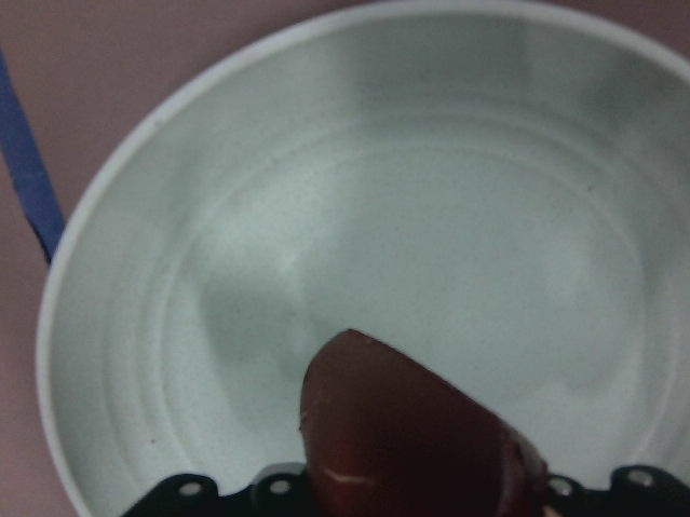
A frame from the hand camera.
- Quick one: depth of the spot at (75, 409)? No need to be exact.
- I'd estimate 128 millimeters.
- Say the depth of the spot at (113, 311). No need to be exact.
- About 124 millimeters.
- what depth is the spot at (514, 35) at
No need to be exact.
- It's 102 millimeters away.
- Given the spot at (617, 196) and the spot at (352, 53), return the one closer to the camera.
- The spot at (352, 53) is closest.
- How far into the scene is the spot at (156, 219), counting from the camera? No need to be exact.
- Depth: 119 millimeters.
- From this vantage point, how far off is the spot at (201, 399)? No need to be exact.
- That's 147 millimeters.
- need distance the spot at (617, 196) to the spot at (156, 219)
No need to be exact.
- 115 millimeters
